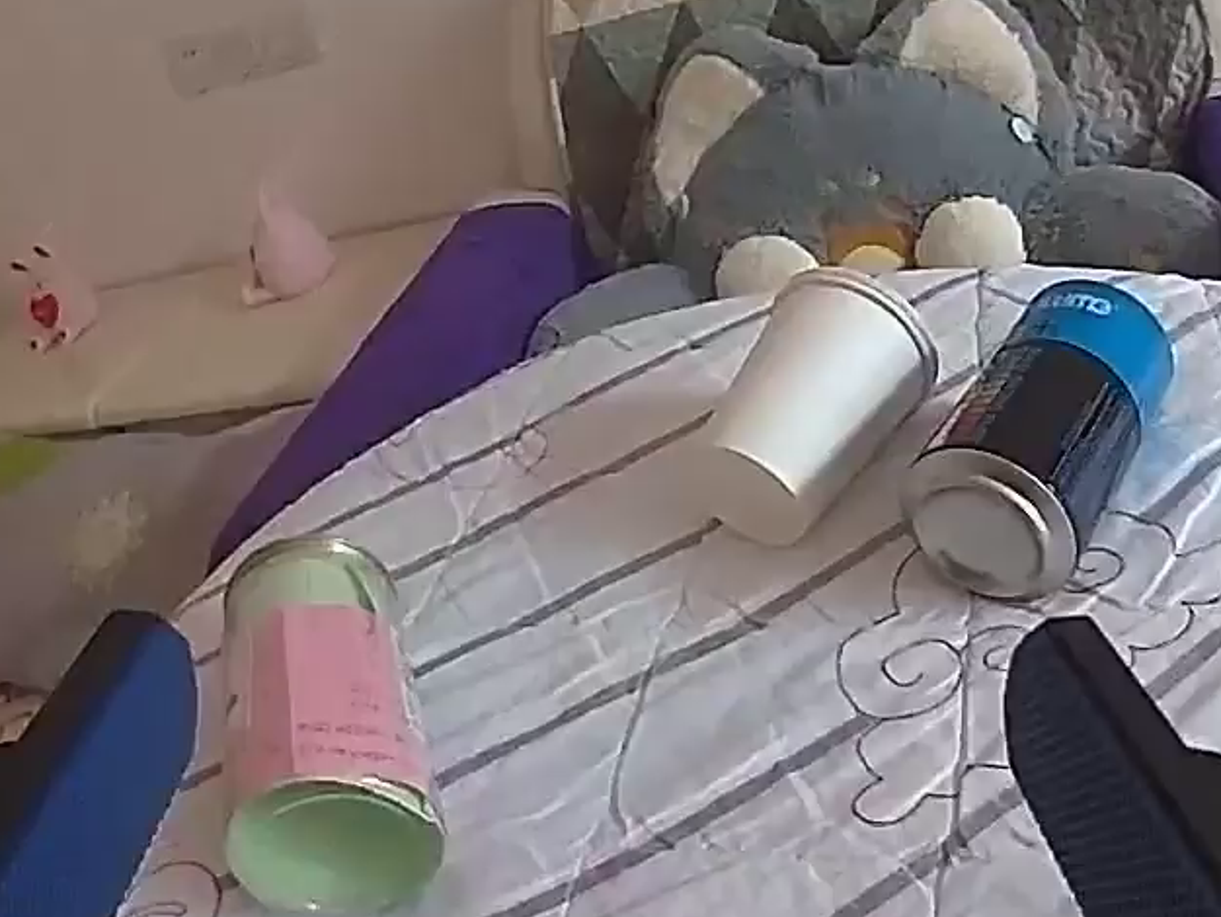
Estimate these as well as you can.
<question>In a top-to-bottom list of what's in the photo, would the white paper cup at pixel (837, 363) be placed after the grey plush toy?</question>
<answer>Yes.</answer>
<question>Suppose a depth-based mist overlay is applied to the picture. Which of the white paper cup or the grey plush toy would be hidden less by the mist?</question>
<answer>The white paper cup.</answer>
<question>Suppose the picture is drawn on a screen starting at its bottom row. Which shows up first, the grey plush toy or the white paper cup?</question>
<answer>The white paper cup.</answer>
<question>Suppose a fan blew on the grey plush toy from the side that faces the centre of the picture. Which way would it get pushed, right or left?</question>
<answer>Right.</answer>
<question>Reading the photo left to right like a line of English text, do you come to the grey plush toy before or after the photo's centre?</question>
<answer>After.</answer>
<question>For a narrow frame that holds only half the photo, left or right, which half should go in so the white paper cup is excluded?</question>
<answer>Left.</answer>
